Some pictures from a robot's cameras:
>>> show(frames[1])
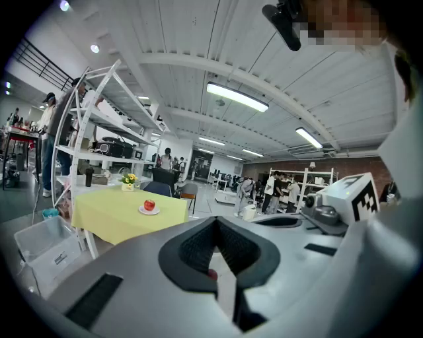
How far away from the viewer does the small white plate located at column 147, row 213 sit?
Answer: About 0.57 meters from the camera.
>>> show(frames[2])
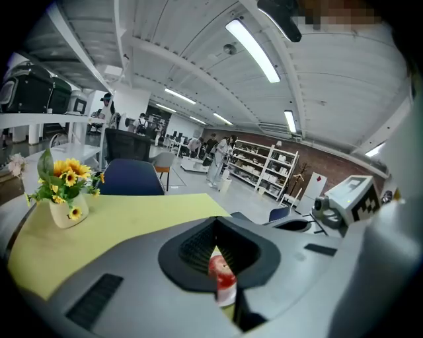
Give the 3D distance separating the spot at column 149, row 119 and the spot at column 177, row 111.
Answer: I'd say 1.59 meters.
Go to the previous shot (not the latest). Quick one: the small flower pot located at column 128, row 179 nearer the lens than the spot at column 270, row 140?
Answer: Yes.
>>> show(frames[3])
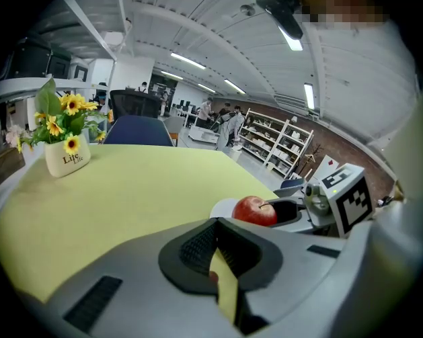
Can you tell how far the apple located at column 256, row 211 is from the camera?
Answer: That's 0.13 meters.
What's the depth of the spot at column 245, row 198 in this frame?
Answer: I'd say 0.16 meters.
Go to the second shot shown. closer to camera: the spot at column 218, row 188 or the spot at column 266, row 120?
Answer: Pretty sure it's the spot at column 218, row 188.
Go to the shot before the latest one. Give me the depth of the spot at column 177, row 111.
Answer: 4.65 meters or so.
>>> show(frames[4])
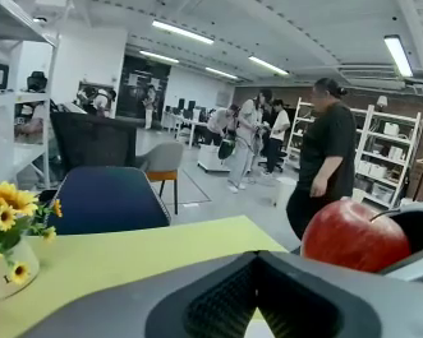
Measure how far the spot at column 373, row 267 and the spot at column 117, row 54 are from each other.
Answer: It comes to 5.79 meters.
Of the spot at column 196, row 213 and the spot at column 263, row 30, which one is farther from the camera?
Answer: Probably the spot at column 263, row 30.
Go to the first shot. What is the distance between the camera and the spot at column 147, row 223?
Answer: Maybe 0.48 meters.
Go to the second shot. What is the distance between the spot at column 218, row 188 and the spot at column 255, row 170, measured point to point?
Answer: Just about 2.23 meters.
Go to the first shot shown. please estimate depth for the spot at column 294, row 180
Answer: The camera is 3.35 meters from the spot at column 294, row 180.
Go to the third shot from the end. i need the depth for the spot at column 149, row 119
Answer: It's about 4.55 meters away.
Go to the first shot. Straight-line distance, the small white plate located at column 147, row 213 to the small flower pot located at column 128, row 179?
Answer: My estimate is 0.46 meters.
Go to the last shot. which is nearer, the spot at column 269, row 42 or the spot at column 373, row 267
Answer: Going with the spot at column 373, row 267.
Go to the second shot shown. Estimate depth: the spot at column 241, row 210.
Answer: The camera is 2.05 meters from the spot at column 241, row 210.
